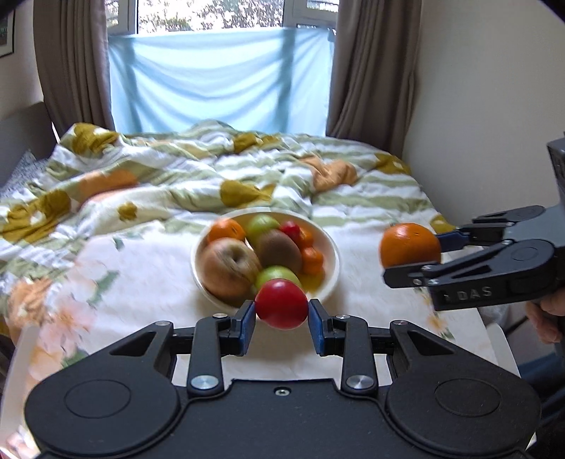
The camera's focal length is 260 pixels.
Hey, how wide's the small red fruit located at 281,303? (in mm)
roughly 30 millimetres
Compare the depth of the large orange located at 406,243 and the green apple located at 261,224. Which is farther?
the green apple
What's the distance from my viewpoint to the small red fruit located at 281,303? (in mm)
roughly 139 millimetres
